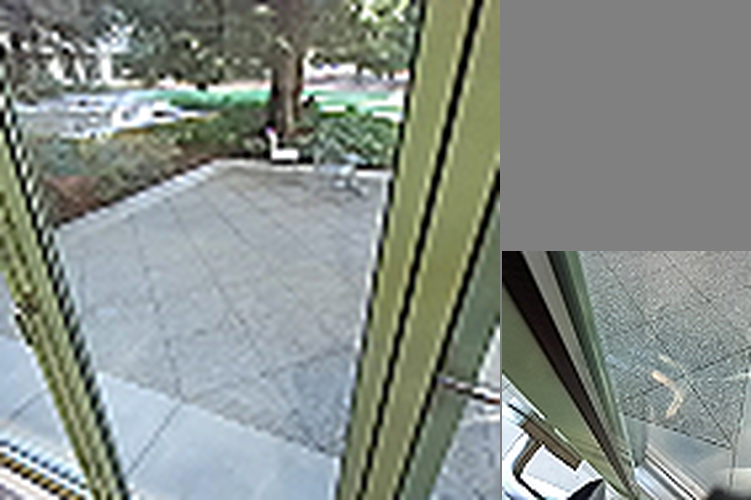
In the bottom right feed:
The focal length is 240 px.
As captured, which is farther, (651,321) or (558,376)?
(651,321)

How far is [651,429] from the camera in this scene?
3.903 feet

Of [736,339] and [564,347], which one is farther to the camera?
[736,339]

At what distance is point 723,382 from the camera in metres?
1.226

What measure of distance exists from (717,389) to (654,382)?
0.338 meters

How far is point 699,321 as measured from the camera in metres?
1.415

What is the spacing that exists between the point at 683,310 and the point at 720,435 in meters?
0.785

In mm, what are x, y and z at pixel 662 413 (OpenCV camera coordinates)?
(184, 197, 1212)

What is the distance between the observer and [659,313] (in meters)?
1.469

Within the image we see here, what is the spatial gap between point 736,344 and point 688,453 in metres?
0.676

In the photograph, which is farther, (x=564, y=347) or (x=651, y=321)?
(x=651, y=321)

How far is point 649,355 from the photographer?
1364 millimetres

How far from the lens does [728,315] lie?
55.48 inches

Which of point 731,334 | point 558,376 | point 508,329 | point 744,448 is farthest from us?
point 731,334

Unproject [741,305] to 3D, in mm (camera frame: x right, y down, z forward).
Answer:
(719, -440, 1432)

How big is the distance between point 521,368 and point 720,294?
1569mm

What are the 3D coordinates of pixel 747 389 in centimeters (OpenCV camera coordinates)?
(62.1, 7.5, 118.1)

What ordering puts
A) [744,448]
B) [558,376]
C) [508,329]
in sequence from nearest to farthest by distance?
[508,329] < [558,376] < [744,448]

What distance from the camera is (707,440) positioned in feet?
3.609

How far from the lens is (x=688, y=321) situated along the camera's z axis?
1.427 meters

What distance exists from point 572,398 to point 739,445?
106.4 cm

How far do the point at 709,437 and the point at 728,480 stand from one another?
19.6 centimetres

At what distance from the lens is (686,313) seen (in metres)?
1.451
